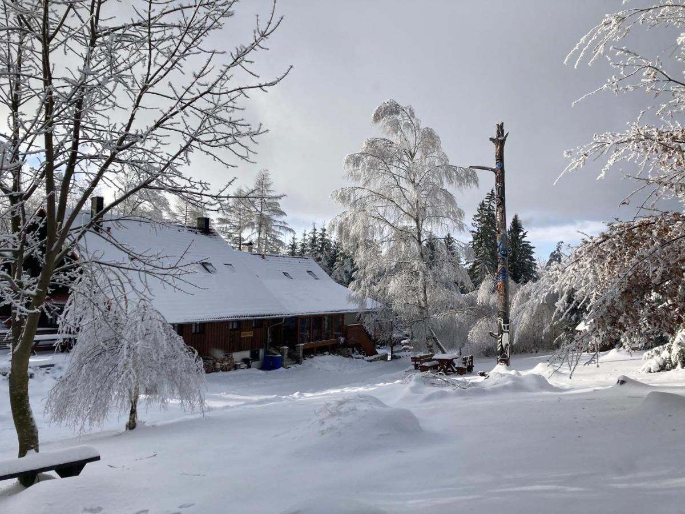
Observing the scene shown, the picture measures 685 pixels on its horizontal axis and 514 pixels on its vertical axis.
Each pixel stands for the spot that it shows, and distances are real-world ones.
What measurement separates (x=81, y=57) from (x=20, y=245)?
1.87 metres

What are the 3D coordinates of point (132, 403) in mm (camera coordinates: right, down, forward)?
(-4232, 2954, 8766)

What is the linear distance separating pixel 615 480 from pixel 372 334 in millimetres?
16998

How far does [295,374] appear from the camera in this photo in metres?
19.5

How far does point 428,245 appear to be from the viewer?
59.4ft

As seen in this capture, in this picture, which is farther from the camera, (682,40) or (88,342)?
(88,342)

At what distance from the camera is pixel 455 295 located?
17.2 meters

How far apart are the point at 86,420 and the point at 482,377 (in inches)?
369

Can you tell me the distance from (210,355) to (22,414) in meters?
14.1

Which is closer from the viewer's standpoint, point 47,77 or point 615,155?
point 47,77

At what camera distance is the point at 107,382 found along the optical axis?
8.38m

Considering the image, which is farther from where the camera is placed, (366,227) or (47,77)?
(366,227)

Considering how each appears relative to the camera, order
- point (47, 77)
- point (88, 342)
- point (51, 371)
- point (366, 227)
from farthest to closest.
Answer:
point (366, 227)
point (51, 371)
point (88, 342)
point (47, 77)

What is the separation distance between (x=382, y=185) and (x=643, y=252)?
42.6 ft

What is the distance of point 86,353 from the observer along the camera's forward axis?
8477mm

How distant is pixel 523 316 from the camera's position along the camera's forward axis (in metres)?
6.79

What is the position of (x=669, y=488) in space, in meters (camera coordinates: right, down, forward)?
(2.67, 1.89, 3.55)

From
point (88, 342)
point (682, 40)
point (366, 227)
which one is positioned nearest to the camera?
point (682, 40)

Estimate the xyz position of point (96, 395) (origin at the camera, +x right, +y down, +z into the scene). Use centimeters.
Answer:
(-471, 265, 832)

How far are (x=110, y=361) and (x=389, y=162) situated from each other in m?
12.6

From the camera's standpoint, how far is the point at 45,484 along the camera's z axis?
4.19 metres

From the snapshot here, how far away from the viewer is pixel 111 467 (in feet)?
18.4

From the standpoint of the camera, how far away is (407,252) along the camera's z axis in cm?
1744
